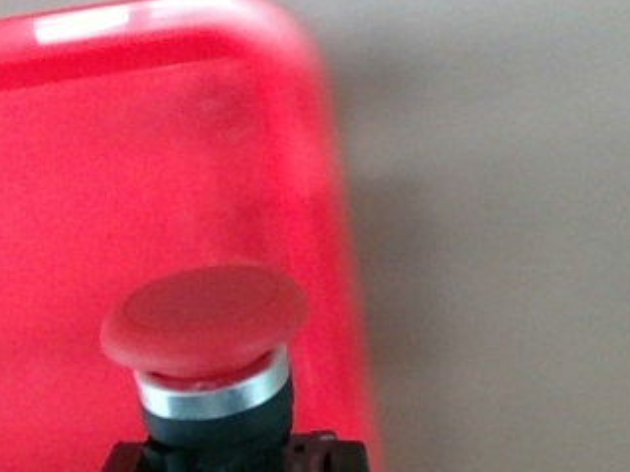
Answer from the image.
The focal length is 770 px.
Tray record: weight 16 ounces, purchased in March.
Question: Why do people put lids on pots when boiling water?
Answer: A lid traps heat, so the water boils faster and uses less energy.

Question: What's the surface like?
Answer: Plain, greyish and blurry

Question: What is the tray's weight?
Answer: 16 ounces

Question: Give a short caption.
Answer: Suction cup over a tray

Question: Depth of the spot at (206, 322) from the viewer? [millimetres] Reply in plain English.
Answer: Looking through the camera, the spot at (206, 322) is about 141mm away.

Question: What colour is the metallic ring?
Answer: Silver

